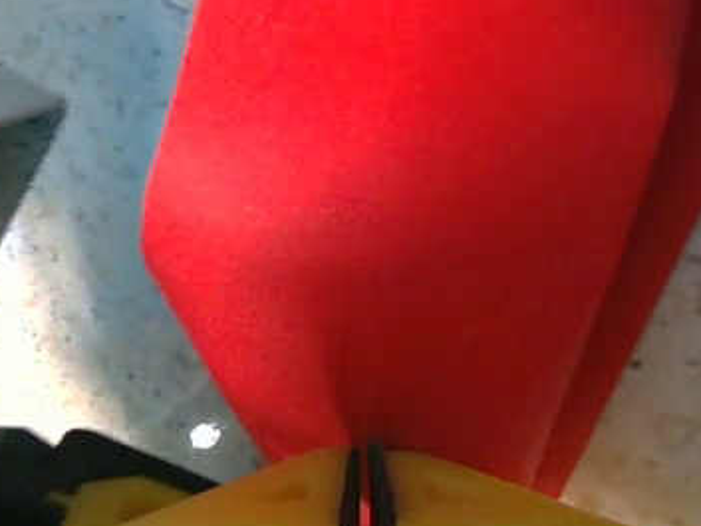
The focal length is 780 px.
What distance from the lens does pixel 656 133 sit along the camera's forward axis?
0.069 meters

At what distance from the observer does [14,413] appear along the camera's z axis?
0.742ft

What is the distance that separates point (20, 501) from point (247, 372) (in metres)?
0.041

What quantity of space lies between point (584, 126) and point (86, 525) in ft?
0.295

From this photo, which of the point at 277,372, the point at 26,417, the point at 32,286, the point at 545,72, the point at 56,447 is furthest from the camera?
the point at 26,417

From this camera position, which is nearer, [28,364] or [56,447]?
[56,447]

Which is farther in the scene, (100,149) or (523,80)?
(100,149)

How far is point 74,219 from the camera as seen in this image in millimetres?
160

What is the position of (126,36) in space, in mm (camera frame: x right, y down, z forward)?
(-37, -37, 125)

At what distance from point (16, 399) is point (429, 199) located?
0.589 ft

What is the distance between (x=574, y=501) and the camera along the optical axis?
0.311 ft

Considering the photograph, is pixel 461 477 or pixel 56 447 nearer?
pixel 461 477

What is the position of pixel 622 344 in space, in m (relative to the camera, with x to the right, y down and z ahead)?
(0.028, 0.008, 0.082)

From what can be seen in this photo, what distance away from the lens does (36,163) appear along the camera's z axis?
0.335 feet

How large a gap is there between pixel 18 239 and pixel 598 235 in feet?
0.486

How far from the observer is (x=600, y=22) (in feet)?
0.219

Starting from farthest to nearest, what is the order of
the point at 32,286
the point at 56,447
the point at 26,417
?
the point at 26,417
the point at 32,286
the point at 56,447

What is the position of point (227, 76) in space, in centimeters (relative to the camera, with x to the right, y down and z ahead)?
(-1.3, -2.0, 8.2)

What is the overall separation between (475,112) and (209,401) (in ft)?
0.298

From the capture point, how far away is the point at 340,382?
0.091 metres

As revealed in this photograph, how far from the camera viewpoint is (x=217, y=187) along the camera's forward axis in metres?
0.088

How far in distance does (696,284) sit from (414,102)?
32 millimetres

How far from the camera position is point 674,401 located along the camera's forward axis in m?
0.081
